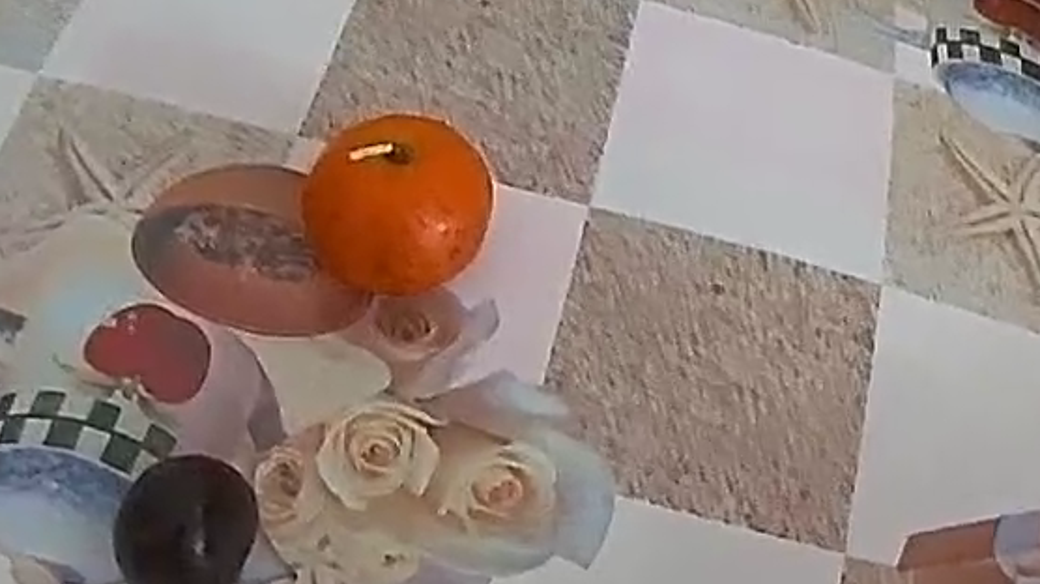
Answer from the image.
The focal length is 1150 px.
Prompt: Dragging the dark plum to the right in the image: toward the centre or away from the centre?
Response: Toward the centre

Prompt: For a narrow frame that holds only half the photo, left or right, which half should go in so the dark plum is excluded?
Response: Right

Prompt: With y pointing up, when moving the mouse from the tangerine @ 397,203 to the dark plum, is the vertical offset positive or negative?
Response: Negative

